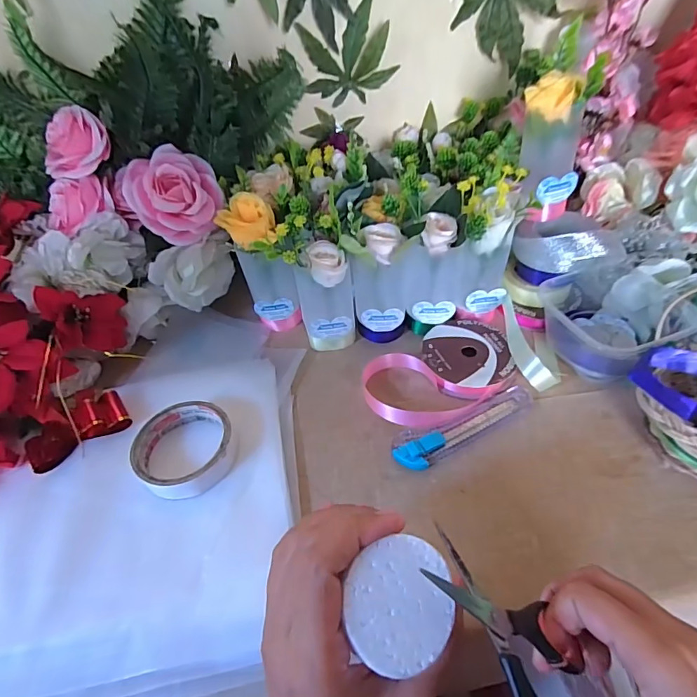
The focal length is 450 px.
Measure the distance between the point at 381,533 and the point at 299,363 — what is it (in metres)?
0.310

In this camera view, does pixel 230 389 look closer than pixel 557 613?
No

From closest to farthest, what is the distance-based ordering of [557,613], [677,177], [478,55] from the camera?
[557,613]
[677,177]
[478,55]

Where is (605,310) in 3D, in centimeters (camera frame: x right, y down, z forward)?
(27.8, -4.1, 48.5)

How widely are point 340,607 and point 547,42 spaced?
60.2cm

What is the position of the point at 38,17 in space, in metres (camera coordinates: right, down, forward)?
(-0.310, -0.330, 0.449)

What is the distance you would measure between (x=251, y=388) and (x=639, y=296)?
0.424m

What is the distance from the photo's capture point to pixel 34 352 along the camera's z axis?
1.427 feet

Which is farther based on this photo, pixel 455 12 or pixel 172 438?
pixel 455 12

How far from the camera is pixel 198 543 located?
1.146ft

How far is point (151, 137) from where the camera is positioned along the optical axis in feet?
1.552

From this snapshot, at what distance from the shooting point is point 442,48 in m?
0.507

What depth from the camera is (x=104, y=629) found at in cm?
31.1

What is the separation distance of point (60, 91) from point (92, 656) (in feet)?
1.622

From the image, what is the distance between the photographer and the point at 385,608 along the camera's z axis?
7.30 inches

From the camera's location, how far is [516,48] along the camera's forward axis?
49.9 centimetres

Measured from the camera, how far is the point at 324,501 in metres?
0.375

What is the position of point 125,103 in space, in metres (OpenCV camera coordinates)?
(-0.217, -0.239, 0.438)

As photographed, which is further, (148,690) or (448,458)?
(448,458)

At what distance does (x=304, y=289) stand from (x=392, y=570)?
32.4 cm

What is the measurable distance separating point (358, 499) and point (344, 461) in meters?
0.038

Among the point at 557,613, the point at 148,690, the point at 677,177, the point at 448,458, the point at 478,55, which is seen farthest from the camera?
the point at 478,55

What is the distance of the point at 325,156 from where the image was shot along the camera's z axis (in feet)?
1.673
